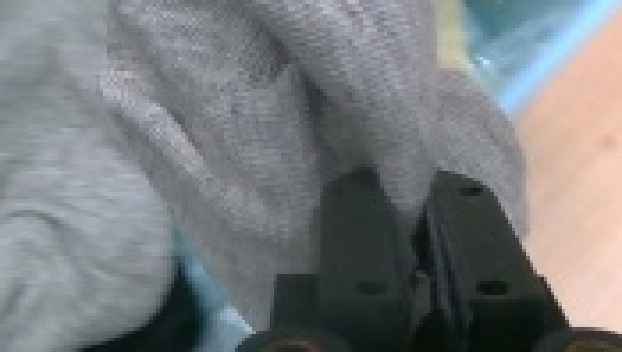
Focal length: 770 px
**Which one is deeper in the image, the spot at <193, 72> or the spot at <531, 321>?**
the spot at <193, 72>

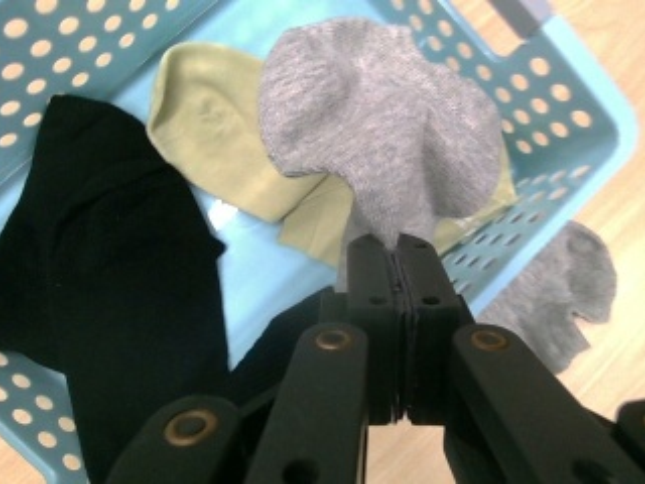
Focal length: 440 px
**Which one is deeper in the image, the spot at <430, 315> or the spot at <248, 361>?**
the spot at <248, 361>

